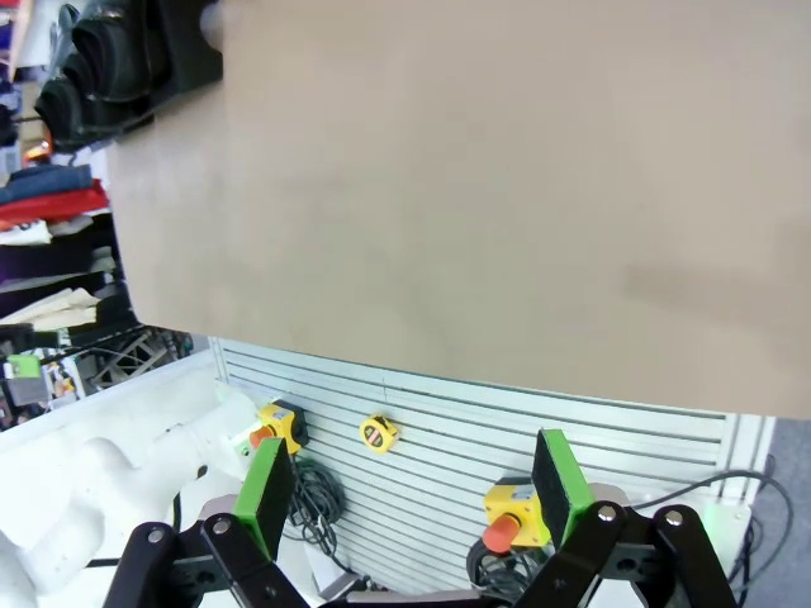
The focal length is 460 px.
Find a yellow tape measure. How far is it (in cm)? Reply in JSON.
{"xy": [378, 433], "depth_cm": 70.9}
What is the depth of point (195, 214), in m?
0.630
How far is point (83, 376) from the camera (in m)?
2.949
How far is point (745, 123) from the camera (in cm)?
22.6
